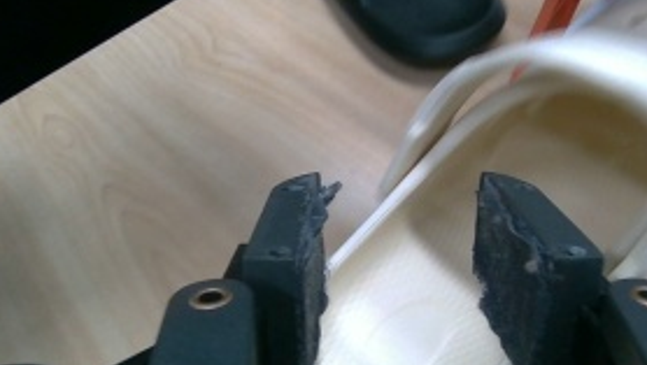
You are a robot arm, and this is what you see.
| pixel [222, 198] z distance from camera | 28.9 cm. |
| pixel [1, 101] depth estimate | 40.6 cm. |
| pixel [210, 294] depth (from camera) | 7.2 cm. |
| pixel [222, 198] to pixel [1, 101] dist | 23.5 cm. |
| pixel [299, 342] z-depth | 7.6 cm. |
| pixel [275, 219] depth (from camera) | 8.6 cm. |
